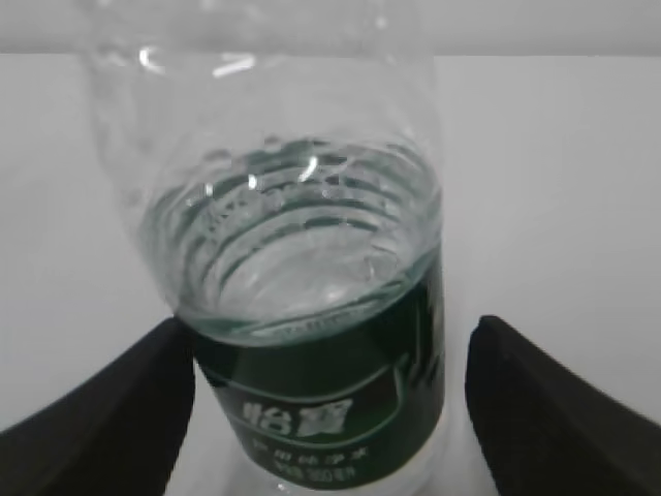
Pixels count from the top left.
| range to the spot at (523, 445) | 9 cm. |
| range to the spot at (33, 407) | 18 cm. |
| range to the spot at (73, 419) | 8 cm. |
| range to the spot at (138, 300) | 21 cm. |
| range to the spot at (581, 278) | 19 cm. |
